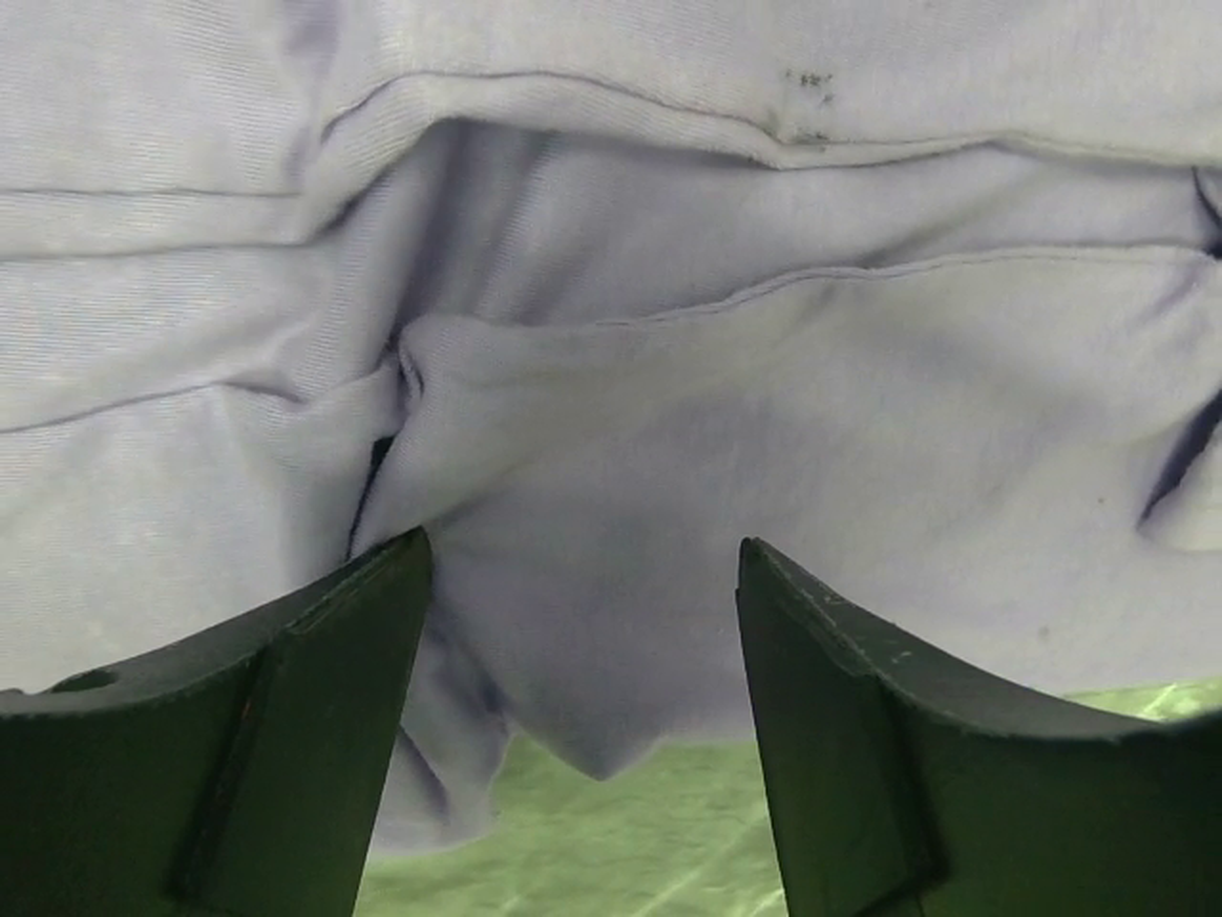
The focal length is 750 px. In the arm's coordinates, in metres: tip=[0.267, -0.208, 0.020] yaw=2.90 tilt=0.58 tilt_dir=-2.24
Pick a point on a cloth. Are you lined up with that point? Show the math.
Cloth: pixel (842, 281)
Going straight down, the gripper lands at: (568, 531)
Gap right in the picture ≈ 0.054 m
Gap up in the picture ≈ 0.051 m
Picture right, in the arm's axes = (cos(yaw), sin(yaw)) = (cos(2.90), sin(2.90)) = (-0.971, 0.239)
Picture up, in the arm's axes = (-sin(yaw), cos(yaw)) = (-0.239, -0.971)
Move = gap right × picture right + gap up × picture up = 0.054 × (-0.971, 0.239) + 0.051 × (-0.239, -0.971) = (-0.065, -0.037) m
Goal = tip + move = (0.267, -0.208) + (-0.065, -0.037) = (0.202, -0.245) m
Length of the move = √((-0.065)² + (-0.037)²) = 0.075 m
Lined up (within 0.02 m)? 0.075 ≥ 0.02, so no
